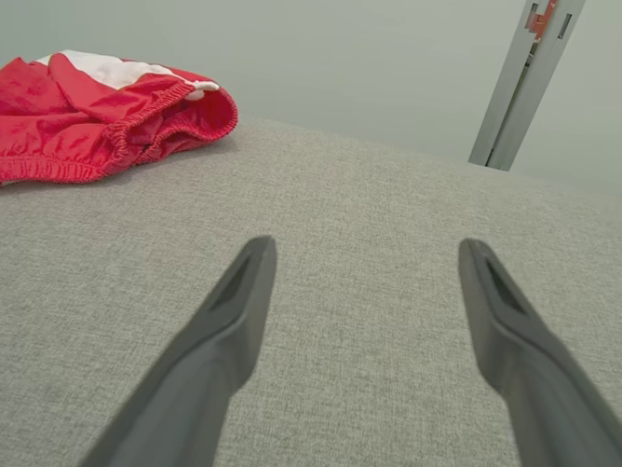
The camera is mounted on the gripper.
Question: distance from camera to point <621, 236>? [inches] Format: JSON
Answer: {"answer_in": 14.0}

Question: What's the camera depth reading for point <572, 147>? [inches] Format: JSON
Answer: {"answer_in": 28.1}

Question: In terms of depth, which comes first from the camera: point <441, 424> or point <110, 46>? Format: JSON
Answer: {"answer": "point <441, 424>"}

